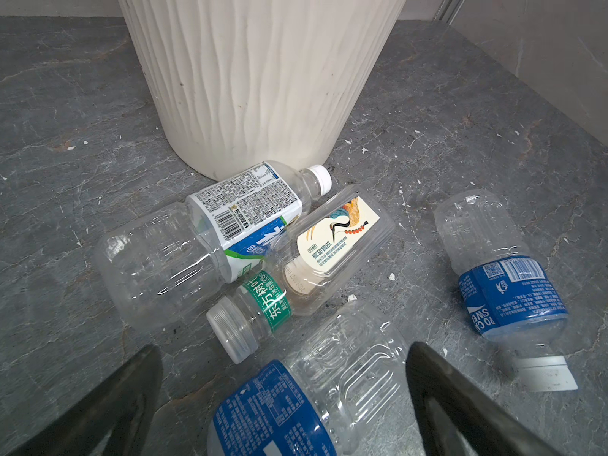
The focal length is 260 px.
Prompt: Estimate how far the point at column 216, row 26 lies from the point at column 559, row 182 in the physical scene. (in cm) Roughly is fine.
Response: Around 52 cm.

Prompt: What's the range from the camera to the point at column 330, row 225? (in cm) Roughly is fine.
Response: Around 20 cm.

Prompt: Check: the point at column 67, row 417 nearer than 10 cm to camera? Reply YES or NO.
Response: YES.

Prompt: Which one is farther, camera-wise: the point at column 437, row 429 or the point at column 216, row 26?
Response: The point at column 216, row 26.

